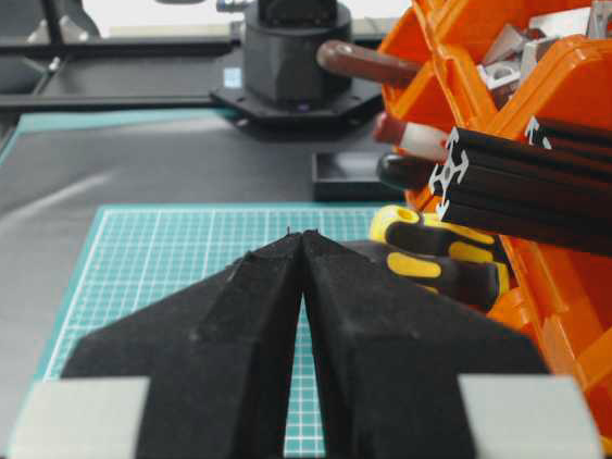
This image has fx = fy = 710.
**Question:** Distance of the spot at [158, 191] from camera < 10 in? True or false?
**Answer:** False

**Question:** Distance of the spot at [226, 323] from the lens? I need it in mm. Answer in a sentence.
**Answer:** Along the camera's viewing axis, the spot at [226, 323] is 92 mm out.

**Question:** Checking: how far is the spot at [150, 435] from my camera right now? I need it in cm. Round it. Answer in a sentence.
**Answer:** The spot at [150, 435] appears at a camera distance of 7 cm.

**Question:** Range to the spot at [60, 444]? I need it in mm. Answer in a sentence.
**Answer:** The depth of the spot at [60, 444] is 66 mm.

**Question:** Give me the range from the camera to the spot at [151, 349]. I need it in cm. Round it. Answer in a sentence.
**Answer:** The spot at [151, 349] sits 8 cm from the camera.

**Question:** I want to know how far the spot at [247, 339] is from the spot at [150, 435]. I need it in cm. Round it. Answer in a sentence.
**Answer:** The actual distance between the spot at [247, 339] and the spot at [150, 435] is close to 2 cm.

